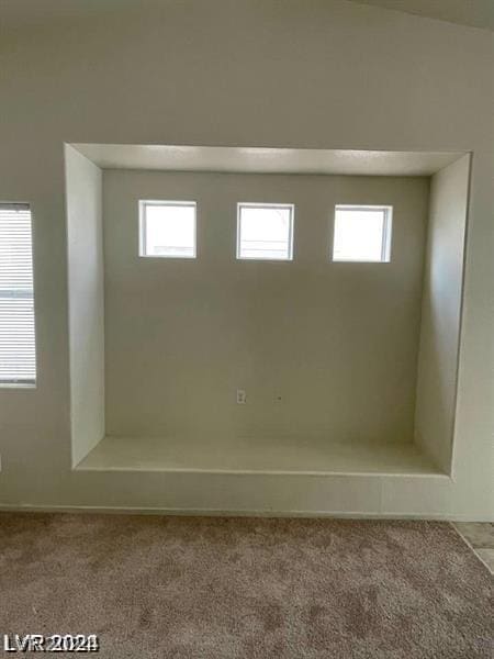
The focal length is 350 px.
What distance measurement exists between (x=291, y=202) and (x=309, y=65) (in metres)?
0.88

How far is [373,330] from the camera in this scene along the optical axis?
284 centimetres

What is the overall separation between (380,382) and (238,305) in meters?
1.34

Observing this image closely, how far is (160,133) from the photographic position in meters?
2.14

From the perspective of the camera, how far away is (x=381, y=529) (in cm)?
223

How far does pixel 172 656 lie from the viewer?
1434mm

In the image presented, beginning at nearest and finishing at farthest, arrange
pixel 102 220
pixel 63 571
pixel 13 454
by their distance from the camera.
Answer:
pixel 63 571
pixel 13 454
pixel 102 220

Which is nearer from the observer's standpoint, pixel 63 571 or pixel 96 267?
pixel 63 571

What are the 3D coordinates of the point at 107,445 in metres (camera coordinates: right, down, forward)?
(-1.09, 0.90, 2.69)

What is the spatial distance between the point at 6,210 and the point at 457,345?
10.1ft

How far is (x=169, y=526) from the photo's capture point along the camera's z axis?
2221 mm

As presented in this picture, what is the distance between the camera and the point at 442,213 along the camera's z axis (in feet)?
8.21

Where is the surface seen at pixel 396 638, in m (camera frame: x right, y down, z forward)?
(0.67, 1.37, 1.53)

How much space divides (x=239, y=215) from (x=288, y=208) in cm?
40

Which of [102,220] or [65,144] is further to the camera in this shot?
[102,220]

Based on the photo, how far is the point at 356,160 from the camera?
93.7 inches

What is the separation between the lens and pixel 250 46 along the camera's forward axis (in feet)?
6.84

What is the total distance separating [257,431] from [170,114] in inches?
94.2

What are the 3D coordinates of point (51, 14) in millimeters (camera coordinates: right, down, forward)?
(-1162, -1866, 2049)

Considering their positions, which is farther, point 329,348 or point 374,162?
point 329,348

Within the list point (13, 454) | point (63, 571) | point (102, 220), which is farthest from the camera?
point (102, 220)

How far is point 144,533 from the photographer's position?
2.16 meters

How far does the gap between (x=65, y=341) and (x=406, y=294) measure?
2.57 metres
